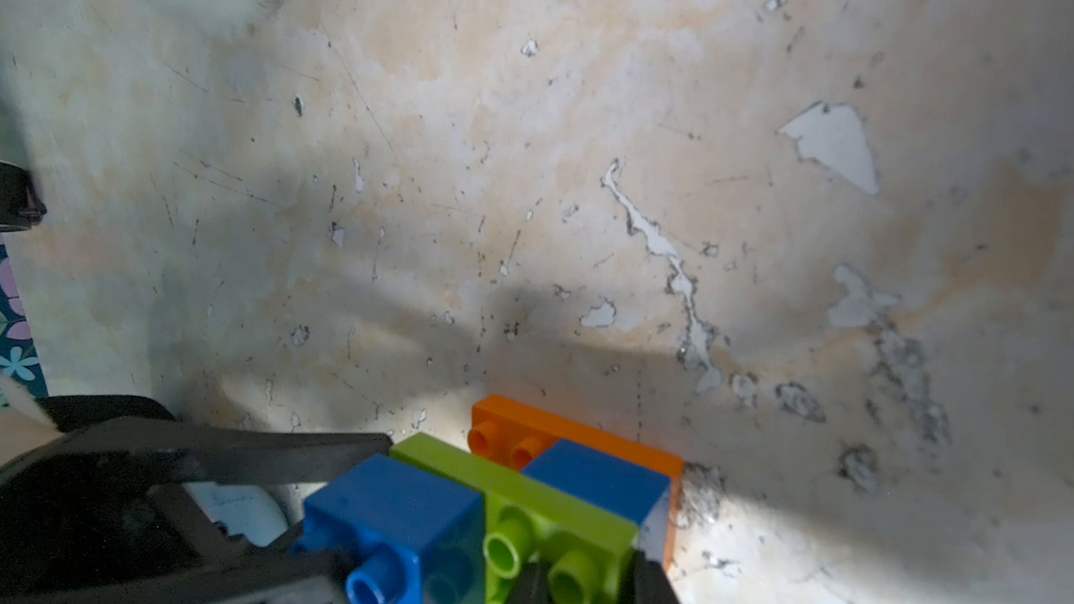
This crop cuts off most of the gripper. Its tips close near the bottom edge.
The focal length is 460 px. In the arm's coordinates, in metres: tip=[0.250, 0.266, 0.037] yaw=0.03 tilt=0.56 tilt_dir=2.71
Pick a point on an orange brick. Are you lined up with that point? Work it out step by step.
Orange brick: pixel (515, 431)
Where the gripper would land: (579, 588)
Error right in the picture ≈ -0.032 m
Error up in the picture ≈ 0.017 m
Picture right, in the arm's axes = (cos(yaw), sin(yaw)) = (cos(0.03), sin(0.03)) = (1.000, 0.030)
Picture up, in the arm's axes = (-sin(yaw), cos(yaw)) = (-0.030, 1.000)
Move = error right × picture right + error up × picture up = -0.032 × (1.000, 0.030) + 0.017 × (-0.030, 1.000) = (-0.033, 0.016) m
New position = tip + move = (0.250, 0.266) + (-0.033, 0.016) = (0.217, 0.282) m
Length of the move = √((-0.033)² + 0.016²) = 0.037 m
Lined up (within 0.02 m)? 0.037 ≥ 0.02, so no
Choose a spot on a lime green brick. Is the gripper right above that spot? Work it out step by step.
Lime green brick: pixel (542, 525)
Where the gripper would land: (579, 588)
Error right in the picture ≈ -0.004 m
Error up in the picture ≈ 0.017 m
Picture right, in the arm's axes = (cos(yaw), sin(yaw)) = (cos(0.03), sin(0.03)) = (1.000, 0.030)
Picture up, in the arm's axes = (-sin(yaw), cos(yaw)) = (-0.030, 1.000)
Move = error right × picture right + error up × picture up = -0.004 × (1.000, 0.030) + 0.017 × (-0.030, 1.000) = (-0.005, 0.017) m
New position = tip + move = (0.250, 0.266) + (-0.005, 0.017) = (0.245, 0.283) m
Length of the move = √((-0.005)² + 0.017²) = 0.018 m
Lined up (within 0.02 m)? 0.018 < 0.02, so yes
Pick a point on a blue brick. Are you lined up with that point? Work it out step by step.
Blue brick: pixel (623, 488)
Where the gripper would land: (579, 588)
Error right in the picture ≈ 0.005 m
Error up in the picture ≈ 0.018 m
Picture right, in the arm's axes = (cos(yaw), sin(yaw)) = (cos(0.03), sin(0.03)) = (1.000, 0.030)
Picture up, in the arm's axes = (-sin(yaw), cos(yaw)) = (-0.030, 1.000)
Move = error right × picture right + error up × picture up = 0.005 × (1.000, 0.030) + 0.018 × (-0.030, 1.000) = (0.004, 0.018) m
New position = tip + move = (0.250, 0.266) + (0.004, 0.018) = (0.254, 0.284) m
Length of the move = √(0.004² + 0.018²) = 0.018 m
Lined up (within 0.02 m)? 0.018 < 0.02, so yes
